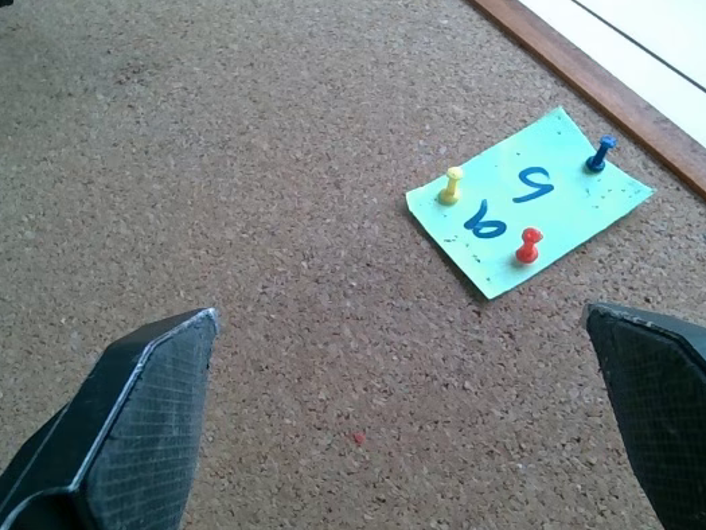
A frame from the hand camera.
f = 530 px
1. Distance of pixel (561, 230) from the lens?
19.0 centimetres.
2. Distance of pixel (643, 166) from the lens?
20.6 centimetres.
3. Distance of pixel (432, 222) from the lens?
19.4 centimetres.
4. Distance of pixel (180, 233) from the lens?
19.6 centimetres.
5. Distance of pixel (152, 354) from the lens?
7.5 centimetres.
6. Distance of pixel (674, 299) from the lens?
17.5 centimetres.
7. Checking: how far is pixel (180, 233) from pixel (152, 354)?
12.8 centimetres.
